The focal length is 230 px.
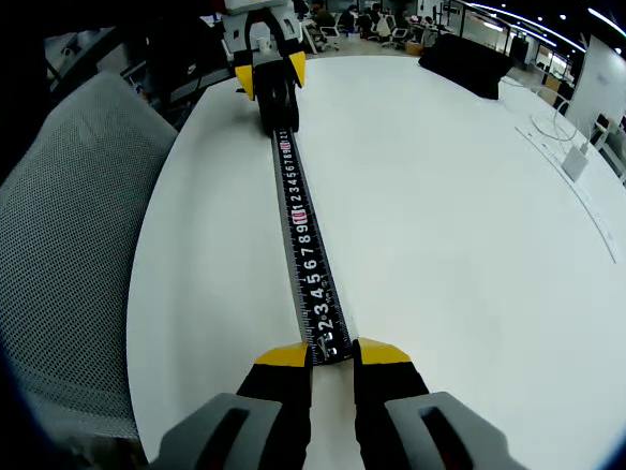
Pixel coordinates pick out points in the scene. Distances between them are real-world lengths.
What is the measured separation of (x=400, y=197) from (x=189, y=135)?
1.081ft

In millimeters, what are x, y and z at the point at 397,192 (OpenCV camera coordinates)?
(72, -37, 185)

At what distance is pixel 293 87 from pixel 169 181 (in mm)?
187

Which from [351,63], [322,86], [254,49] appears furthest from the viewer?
[254,49]

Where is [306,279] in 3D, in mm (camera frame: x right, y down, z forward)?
(-4, 28, 141)

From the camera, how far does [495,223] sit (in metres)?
0.155

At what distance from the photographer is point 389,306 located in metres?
0.134

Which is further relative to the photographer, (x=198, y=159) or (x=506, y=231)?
(x=198, y=159)

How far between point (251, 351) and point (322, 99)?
1.116 feet

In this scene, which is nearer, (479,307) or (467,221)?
(479,307)

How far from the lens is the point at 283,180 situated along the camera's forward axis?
0.634ft

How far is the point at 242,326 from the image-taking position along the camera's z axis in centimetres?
13.7

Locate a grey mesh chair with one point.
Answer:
(71, 240)

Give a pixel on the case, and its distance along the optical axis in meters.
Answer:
[277, 94], 0.215 meters

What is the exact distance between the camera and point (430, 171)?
197 millimetres

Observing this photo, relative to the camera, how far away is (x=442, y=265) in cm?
14.3

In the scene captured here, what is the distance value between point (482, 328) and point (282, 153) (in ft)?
0.753

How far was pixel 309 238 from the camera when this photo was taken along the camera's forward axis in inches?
6.20

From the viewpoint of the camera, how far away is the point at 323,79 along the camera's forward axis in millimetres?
368
